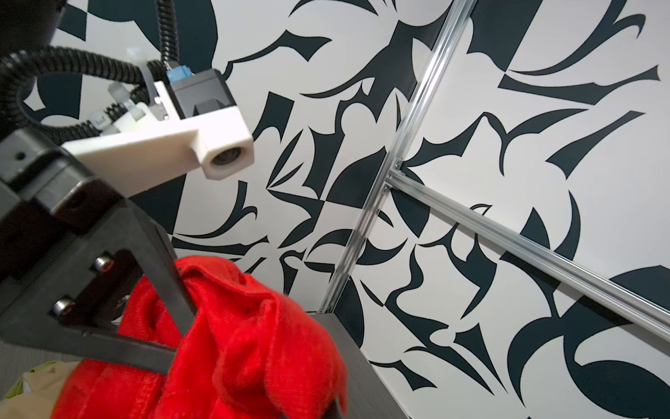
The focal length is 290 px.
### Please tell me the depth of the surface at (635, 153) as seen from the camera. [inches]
approximately 17.9 in

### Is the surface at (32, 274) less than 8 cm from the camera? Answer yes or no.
no

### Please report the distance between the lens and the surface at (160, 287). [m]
approximately 0.125 m

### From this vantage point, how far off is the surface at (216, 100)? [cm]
approximately 15.4 cm

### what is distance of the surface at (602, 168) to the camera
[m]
approximately 0.477 m

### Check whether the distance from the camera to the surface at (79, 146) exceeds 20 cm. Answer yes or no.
no

